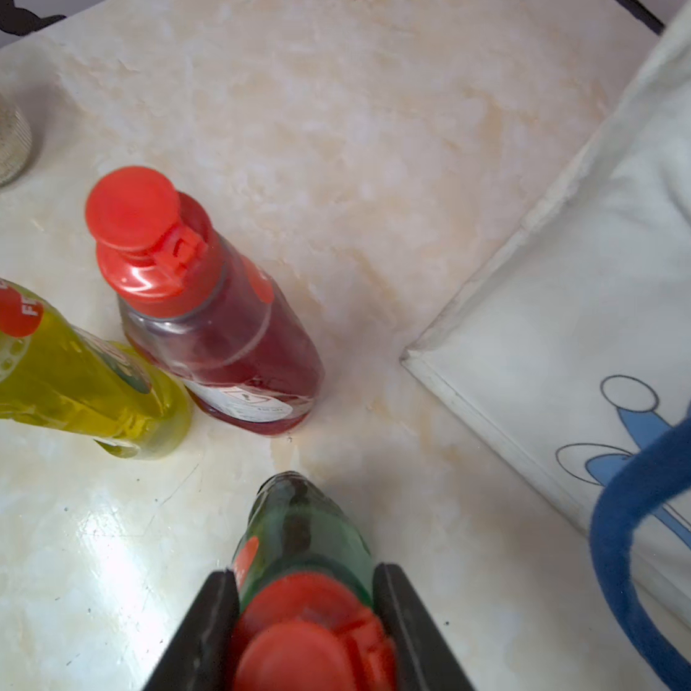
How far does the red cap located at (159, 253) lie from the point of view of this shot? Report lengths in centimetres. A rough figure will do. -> It's about 9 cm away.
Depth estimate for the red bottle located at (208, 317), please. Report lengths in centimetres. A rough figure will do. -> Approximately 12 cm.
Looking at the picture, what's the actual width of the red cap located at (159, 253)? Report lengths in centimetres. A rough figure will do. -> I'd put it at 3 cm.
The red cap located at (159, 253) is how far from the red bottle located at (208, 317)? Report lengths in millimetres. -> Roughly 28 mm.
